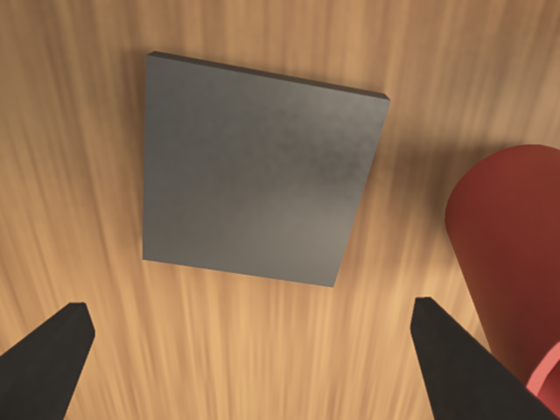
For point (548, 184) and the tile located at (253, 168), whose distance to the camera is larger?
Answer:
the tile located at (253, 168)
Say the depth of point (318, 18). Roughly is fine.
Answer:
12 cm
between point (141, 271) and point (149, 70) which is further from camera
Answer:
point (141, 271)
